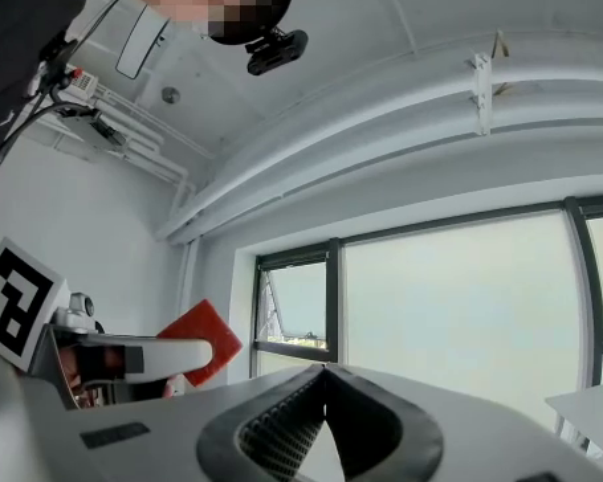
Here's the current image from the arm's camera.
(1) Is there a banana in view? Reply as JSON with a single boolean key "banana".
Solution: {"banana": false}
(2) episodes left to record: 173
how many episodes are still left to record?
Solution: 173 episodes
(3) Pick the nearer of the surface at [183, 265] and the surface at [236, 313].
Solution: In the comparison between the surface at [183, 265] and the surface at [236, 313], the closer to the camera is the surface at [236, 313].
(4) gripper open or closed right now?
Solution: The gripper looks closed, with its finger tips meeting.
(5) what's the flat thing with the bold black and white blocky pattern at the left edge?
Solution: It's a printed fiducial marker, like an ArUco tag.
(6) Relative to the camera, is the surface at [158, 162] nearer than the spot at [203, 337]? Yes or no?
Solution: No.
